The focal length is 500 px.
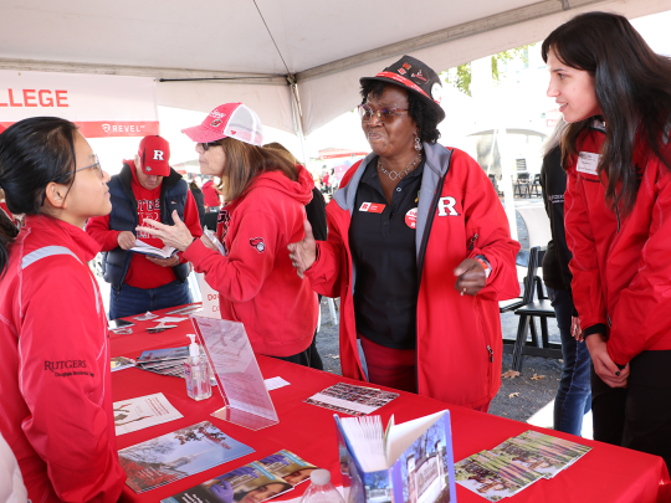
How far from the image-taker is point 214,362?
1.52 meters

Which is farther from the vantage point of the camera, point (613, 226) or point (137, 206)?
point (137, 206)

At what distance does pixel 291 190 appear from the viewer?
2.13 m

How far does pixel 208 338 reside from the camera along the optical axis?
1507 millimetres

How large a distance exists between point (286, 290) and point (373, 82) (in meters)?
0.95

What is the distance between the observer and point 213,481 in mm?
1134

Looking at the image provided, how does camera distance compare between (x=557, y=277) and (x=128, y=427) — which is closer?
(x=128, y=427)

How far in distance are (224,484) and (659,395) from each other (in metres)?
1.10

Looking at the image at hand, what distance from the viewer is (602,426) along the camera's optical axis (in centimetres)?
150

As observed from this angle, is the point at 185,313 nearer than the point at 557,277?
No

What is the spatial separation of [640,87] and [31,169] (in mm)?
1470

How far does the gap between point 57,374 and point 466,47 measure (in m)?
4.19

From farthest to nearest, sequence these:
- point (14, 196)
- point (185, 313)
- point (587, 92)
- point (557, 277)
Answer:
point (185, 313), point (557, 277), point (587, 92), point (14, 196)

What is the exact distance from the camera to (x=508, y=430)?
1263 mm

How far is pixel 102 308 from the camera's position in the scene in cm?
112

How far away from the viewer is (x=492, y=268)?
5.00 feet

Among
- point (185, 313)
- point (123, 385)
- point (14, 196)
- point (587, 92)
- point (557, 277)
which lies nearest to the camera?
point (14, 196)

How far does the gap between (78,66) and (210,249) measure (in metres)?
3.25

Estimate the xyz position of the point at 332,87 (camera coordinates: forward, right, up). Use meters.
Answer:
(5.31, -0.03, 1.73)

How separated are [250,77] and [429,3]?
2.15 meters

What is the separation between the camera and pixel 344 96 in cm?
524

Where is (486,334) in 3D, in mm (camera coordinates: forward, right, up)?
(1685, 508, -280)

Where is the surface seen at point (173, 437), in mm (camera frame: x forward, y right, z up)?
(1388, -447, -514)
